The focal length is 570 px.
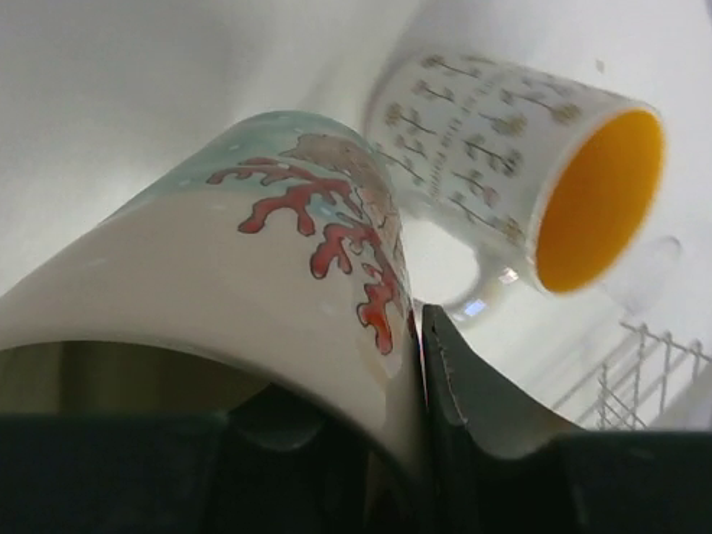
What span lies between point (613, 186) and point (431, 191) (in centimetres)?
8.4

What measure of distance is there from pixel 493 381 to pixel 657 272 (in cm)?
39.0

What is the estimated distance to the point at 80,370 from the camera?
12.7 centimetres

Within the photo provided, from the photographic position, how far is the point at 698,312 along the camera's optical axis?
70.7 centimetres

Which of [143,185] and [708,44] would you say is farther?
[708,44]

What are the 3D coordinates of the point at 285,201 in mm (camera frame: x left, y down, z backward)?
(14, -13, -113)

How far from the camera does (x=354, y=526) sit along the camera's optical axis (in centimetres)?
8.7

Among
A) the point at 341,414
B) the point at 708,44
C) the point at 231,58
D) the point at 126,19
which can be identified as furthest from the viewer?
the point at 708,44

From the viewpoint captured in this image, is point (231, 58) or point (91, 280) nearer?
point (91, 280)

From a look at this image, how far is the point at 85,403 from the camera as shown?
0.13 meters

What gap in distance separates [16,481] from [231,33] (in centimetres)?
23.2

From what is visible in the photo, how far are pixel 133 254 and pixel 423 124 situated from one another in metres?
0.18

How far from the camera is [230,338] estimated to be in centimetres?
8.1

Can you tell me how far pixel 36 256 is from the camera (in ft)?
0.78

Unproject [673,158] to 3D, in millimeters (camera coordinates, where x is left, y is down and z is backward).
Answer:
(-286, -98, -483)

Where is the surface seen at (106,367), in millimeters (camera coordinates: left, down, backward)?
(57, 23, -132)

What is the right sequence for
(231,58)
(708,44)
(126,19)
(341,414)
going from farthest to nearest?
(708,44) → (231,58) → (126,19) → (341,414)

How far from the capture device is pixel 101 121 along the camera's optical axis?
22.6 centimetres

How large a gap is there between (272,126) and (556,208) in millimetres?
156

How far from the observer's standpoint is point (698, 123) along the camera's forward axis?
18.89 inches

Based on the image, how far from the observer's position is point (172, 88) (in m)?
0.23

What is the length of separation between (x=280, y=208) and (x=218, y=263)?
2.2 cm
